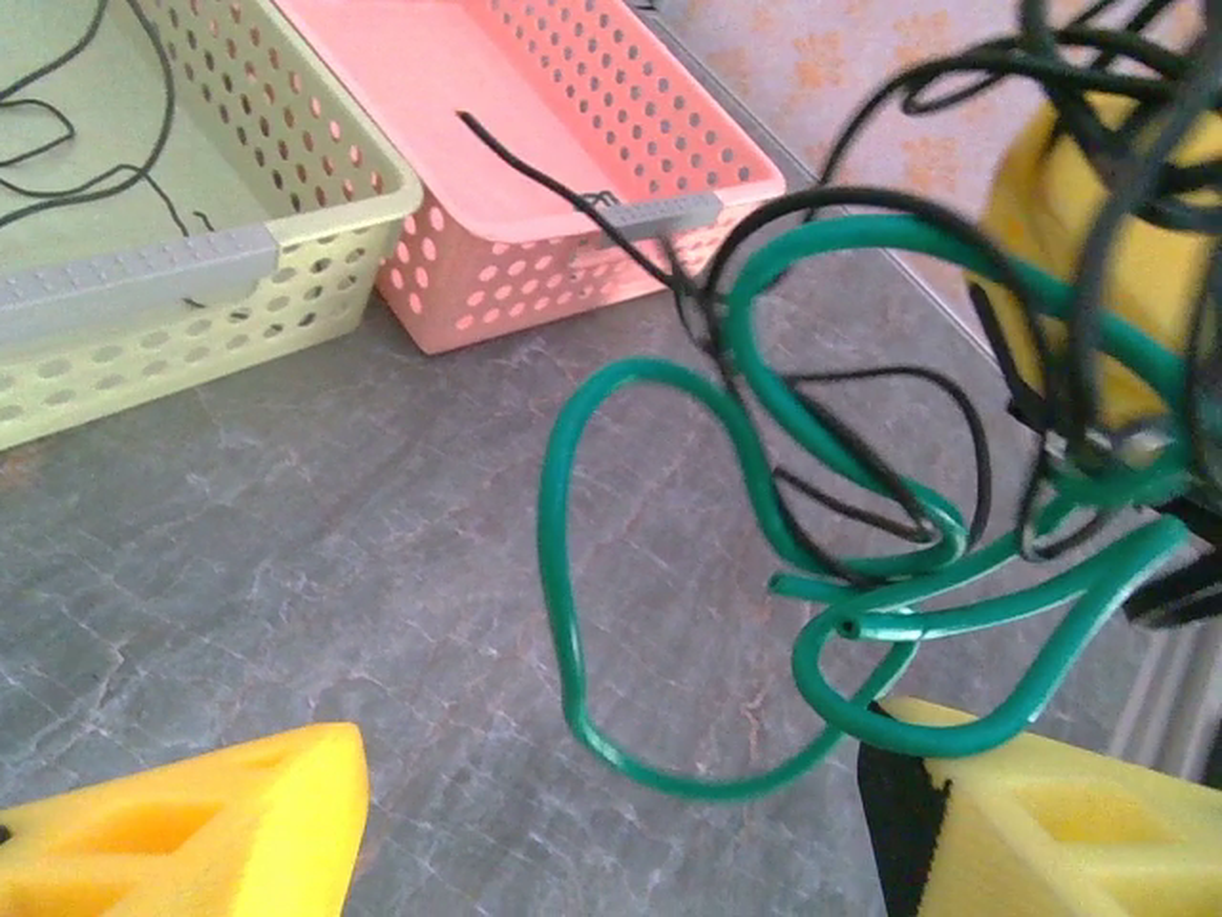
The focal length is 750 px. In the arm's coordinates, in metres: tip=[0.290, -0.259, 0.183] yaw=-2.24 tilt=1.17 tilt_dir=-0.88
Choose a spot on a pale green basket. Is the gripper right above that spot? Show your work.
Pale green basket: at (308, 195)
Spot straight below the gripper: (362, 910)
Error right in the image ≈ -0.079 m
Error up in the image ≈ 0.253 m
Image right, in the arm's axes = (cos(yaw), sin(yaw)) = (cos(-2.24), sin(-2.24)) = (-0.620, -0.784)
Image up, in the arm's axes = (-sin(yaw), cos(yaw)) = (0.784, -0.620)
Move = error right × image right + error up × image up = -0.079 × (-0.620, -0.784) + 0.253 × (0.784, -0.620) = (0.247, -0.095) m
Target = tip + move = (0.290, -0.259) + (0.247, -0.095) = (0.537, -0.354) m
Length of the move = √(0.247² + (-0.095)²) = 0.265 m
Lined up (within 0.02 m)? 0.265 ≥ 0.02, so no
